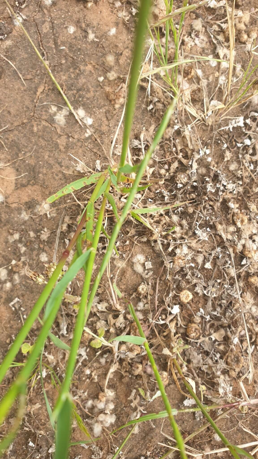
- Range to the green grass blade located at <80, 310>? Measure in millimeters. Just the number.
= 213
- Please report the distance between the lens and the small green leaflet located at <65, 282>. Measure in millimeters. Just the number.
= 220
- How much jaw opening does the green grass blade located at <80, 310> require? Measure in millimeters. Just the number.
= 3
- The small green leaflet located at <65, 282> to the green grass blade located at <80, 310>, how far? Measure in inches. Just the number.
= 0.8
